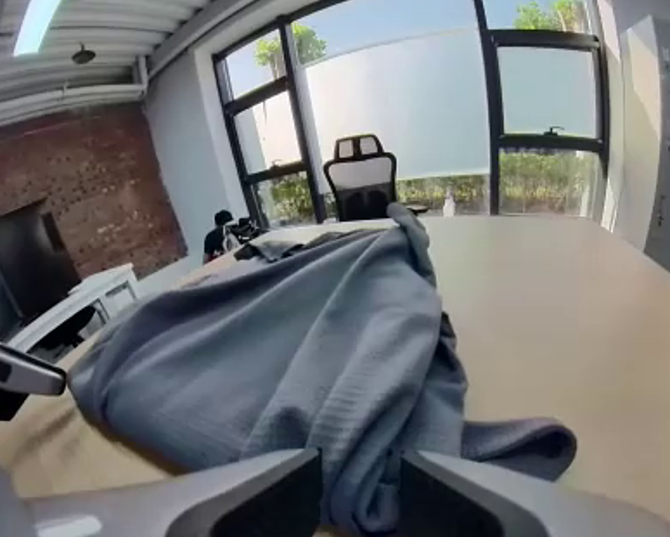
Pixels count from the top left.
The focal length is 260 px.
Depth estimate for the spot at pixel (521, 153), please.
about 1.69 metres
camera to the spot at pixel (362, 210) distance pls
about 1.83 metres
depth check: the spot at pixel (362, 89) beyond the spot at pixel (598, 331)?
yes
does the spot at pixel (286, 135) sit further than 4 metres away from the lens
no
Looking at this photo, what's the depth of the spot at pixel (599, 349)?
about 0.14 metres
